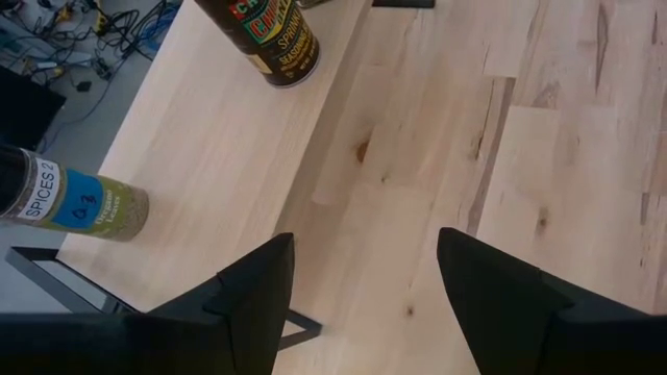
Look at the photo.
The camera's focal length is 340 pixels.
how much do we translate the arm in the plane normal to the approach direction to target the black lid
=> 19 centimeters to the left / 1 centimeter up
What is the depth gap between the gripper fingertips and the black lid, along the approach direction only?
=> 9 centimeters
